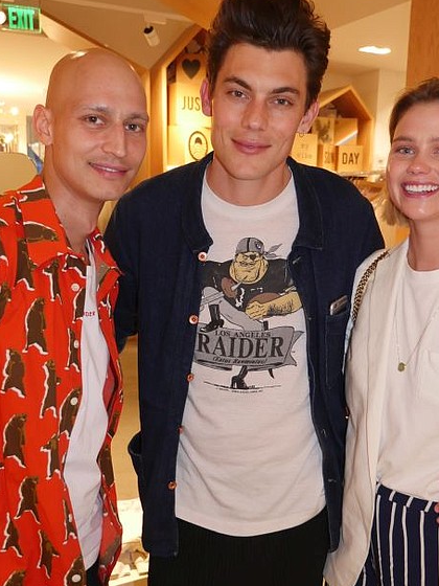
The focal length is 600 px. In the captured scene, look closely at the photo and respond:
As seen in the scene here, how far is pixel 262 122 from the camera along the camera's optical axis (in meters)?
1.52

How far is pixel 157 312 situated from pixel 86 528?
588 mm

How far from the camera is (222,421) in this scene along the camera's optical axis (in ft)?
5.00

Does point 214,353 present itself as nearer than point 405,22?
Yes

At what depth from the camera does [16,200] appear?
1.24m

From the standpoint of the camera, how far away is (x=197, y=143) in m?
9.01

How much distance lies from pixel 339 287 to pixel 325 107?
7.54m

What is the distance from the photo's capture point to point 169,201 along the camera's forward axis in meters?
1.69

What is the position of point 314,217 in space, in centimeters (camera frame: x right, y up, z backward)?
(25, 20, -163)

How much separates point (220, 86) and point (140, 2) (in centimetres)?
810

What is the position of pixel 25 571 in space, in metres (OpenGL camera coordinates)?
(-0.39, -0.56, -1.18)

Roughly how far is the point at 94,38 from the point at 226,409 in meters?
8.28

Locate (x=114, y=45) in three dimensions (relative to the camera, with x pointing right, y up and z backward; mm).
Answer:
(-1512, 3549, -8878)

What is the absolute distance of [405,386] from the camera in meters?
1.44

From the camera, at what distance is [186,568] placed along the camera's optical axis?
157 centimetres

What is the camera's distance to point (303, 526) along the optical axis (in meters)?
1.60

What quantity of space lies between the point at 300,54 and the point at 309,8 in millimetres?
133

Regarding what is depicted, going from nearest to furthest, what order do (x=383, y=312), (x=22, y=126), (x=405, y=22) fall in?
(x=383, y=312), (x=405, y=22), (x=22, y=126)

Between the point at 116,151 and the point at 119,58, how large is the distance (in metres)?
0.24

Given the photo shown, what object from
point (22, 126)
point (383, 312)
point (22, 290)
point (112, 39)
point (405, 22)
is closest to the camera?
point (22, 290)

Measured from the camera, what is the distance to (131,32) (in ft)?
29.3

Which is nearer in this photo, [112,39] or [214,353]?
[214,353]

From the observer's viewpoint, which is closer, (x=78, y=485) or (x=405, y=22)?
(x=78, y=485)
